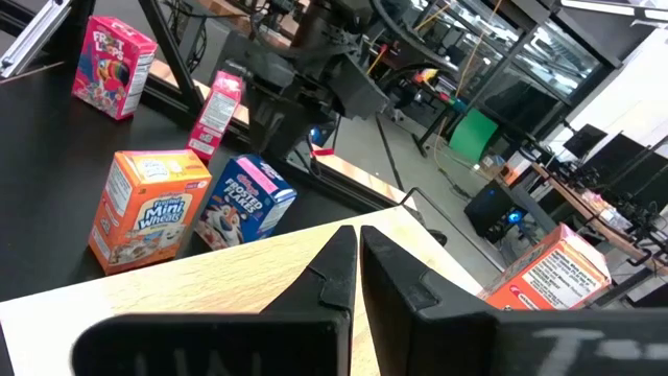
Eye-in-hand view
> For this image, determine the depth of pixel [358, 49]. Use feet. Digits only.
1.1
> Does pixel [384, 139] sit beyond the 27 ft mark from the camera?
No.
> Which is farther away in this picture, pixel [646, 301] or pixel [97, 137]?
pixel [646, 301]
